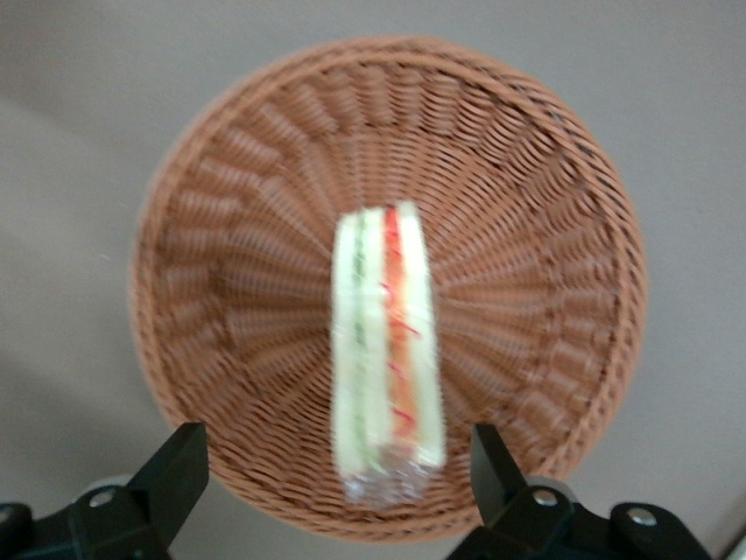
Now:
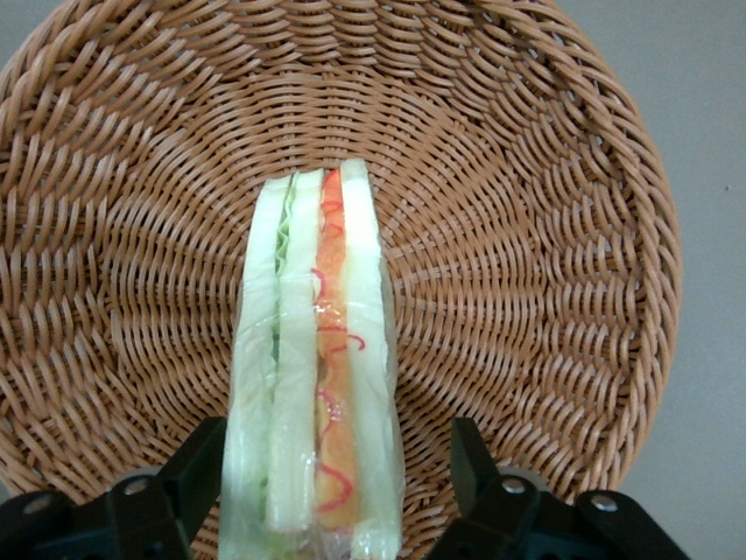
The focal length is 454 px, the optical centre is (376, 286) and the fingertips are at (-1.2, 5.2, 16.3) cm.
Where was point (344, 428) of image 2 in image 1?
[407, 387]
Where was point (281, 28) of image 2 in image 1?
[352, 103]
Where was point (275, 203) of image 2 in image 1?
[350, 234]
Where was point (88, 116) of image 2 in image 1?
[216, 172]
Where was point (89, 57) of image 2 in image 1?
[222, 135]
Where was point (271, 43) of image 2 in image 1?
[344, 113]
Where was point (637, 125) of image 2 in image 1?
[612, 177]
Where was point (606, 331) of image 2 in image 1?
[593, 324]
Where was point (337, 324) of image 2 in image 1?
[400, 321]
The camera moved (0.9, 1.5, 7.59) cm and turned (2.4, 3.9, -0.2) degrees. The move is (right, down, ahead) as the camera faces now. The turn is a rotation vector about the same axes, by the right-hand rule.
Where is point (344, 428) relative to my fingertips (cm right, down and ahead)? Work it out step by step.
Same point in image 1: (407, 387)
Lens distortion: small
Without the rotation = (407, 387) rotated by (-2.4, -3.9, 0.2) degrees = (376, 407)
Shift in x = 376 - 344 = 32 px
Pixels from centre = 376 - 376 = 0 px
Depth = (focal length · move right - pixels from centre · move ahead) / shift = (454 · 0.9 - 0 · 7.59) / 32 = (408.6 - 0) / 32 = 408.6 / 32 = 12.8 cm
Right of the camera = (x - centre x) · depth / focal length = (344 - 376) · 12.8 / 454 = -0.9 cm
Down from the camera = (y - centre y) · depth / focal length = (428 - 286) · 12.8 / 454 = 4.0 cm
From the fingertips = (right, down, depth) - fingertips = (-0.9, 4.0, 12.8) - (-1.2, 5.2, 16.3) = (0.3, -1.2, -3.5) cm
Would the fingertips close on that exact spot? maybe
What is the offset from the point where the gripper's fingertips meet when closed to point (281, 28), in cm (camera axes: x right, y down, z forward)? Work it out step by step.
Same point in image 1: (352, 103)
Lens distortion: small
Without the rotation = (352, 103) rotated by (-2.4, -3.9, 0.2) degrees = (322, 124)
Shift in y = 124 - 28 = 96 px
Pixels from centre = 124 - 286 = -162 px
Depth = (focal length · move down - pixels from centre · move ahead) / shift = (454 · 1.5 - (-162) · 7.59) / 96 = (681 - (-1229.58)) / 96 = 1910.58 / 96 = 19.9 cm
Right of the camera = (x - centre x) · depth / focal length = (281 - 376) · 19.9 / 454 = -4.2 cm
Down from the camera = (y - centre y) · depth / focal length = (28 - 286) · 19.9 / 454 = -11.3 cm
From the fingertips = (right, down, depth) - fingertips = (-4.2, -11.3, 19.9) - (-1.2, 5.2, 16.3) = (-3.0, -16.5, 3.6) cm
Would the fingertips close on that exact spot? no
